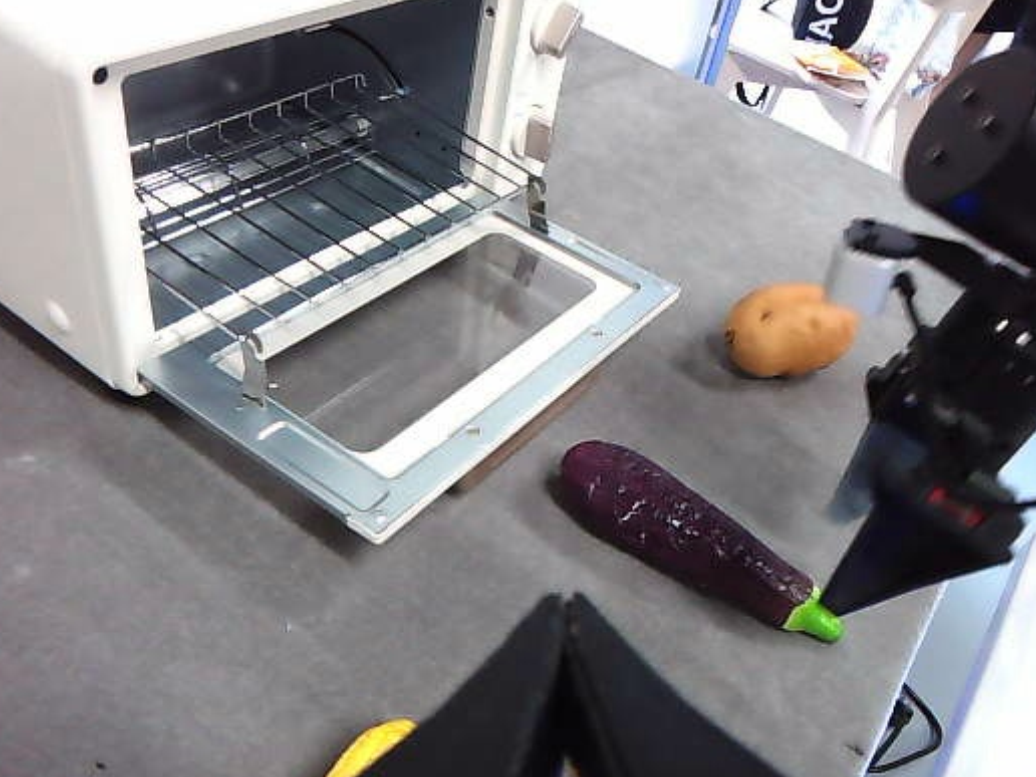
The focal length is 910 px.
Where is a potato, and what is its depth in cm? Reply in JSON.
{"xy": [792, 338], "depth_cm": 59.3}
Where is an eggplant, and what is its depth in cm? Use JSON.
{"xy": [621, 494], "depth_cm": 48.2}
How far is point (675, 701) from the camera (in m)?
0.096
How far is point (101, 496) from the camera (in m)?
0.452
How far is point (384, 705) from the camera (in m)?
0.402
